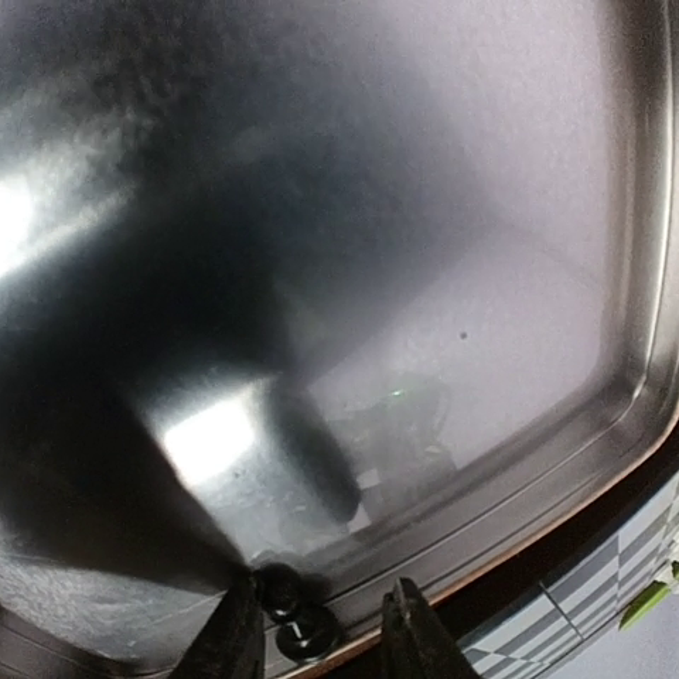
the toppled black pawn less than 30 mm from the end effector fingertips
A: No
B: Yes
B

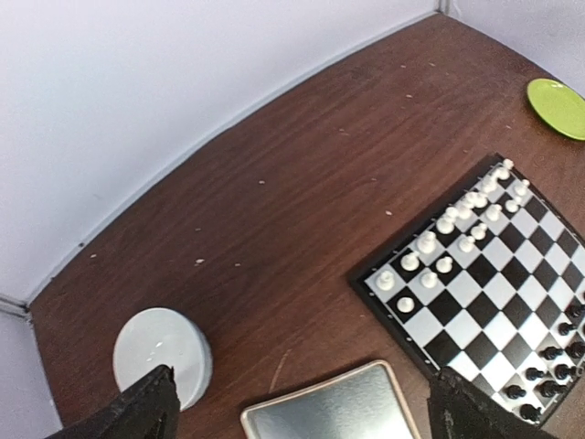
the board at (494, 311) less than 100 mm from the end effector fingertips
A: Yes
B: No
B

